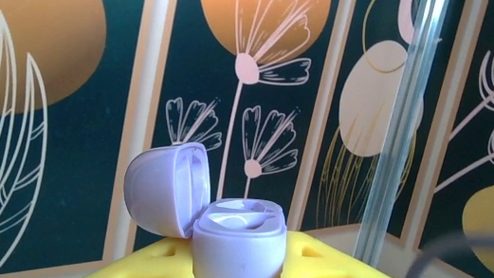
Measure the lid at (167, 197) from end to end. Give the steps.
Actual size ≈ 2.0 cm
Edge pixels: (167, 147), (167, 236)
Size in the image = 236 - 147 = 89 px
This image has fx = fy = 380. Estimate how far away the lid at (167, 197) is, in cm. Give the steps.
Depth = focal length * actual size / size in the image = 380 * 2.0 / 89 = 8.5 cm
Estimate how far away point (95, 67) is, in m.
0.455
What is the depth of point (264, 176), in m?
0.659
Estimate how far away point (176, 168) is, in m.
0.084
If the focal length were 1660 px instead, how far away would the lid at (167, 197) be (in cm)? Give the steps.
Depth = focal length * actual size / size in the image = 1660 * 2.0 / 89 = 37.3 cm
